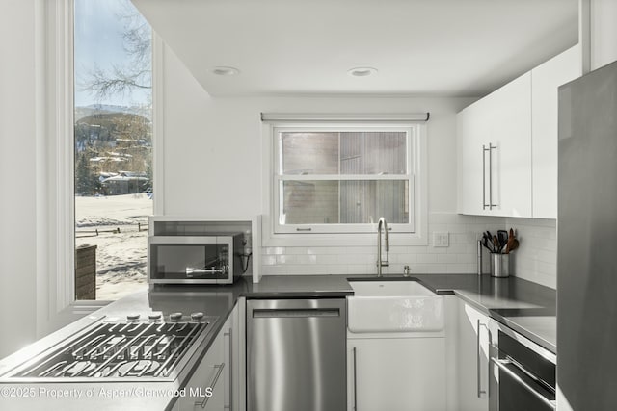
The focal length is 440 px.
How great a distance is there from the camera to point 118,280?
3281mm

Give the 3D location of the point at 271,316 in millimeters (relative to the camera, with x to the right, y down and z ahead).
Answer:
(-217, 649, 2547)

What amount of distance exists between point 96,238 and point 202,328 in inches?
75.8

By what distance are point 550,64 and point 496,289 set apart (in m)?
1.30

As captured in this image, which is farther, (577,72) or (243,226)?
(243,226)

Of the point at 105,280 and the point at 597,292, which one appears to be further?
the point at 105,280

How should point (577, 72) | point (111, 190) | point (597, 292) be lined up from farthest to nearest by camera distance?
1. point (111, 190)
2. point (577, 72)
3. point (597, 292)

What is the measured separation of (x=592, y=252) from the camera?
1.12m

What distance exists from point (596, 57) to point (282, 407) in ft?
7.45

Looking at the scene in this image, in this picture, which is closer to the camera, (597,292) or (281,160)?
(597,292)

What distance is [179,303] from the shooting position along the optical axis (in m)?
2.29

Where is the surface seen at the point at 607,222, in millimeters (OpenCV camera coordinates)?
(726, 42, 1055)

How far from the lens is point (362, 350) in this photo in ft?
8.38

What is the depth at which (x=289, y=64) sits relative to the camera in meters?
2.44

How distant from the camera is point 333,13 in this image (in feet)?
5.83

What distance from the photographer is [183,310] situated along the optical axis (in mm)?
2107

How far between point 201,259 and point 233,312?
0.54 m

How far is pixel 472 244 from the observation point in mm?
3215

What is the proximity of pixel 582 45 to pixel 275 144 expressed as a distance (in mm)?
2162

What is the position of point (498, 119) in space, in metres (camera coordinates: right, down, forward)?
(1.10, -0.49, 2.50)

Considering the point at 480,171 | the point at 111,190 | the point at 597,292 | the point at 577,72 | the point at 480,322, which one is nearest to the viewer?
the point at 597,292

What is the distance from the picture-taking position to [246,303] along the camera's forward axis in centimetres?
254

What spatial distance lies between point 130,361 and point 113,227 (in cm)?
213
